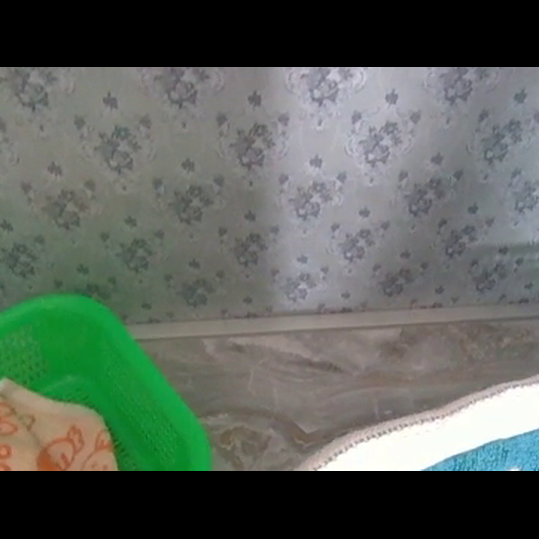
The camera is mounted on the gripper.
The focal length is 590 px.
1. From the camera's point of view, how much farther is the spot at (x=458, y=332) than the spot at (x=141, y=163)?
15.6 cm
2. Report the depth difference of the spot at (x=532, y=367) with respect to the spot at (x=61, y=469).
12.1 cm
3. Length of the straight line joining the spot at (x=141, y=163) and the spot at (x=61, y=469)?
29.0 cm
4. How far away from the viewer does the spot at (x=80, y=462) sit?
52.5 cm
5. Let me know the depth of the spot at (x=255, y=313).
69.5 cm
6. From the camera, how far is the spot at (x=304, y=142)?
52.7 cm
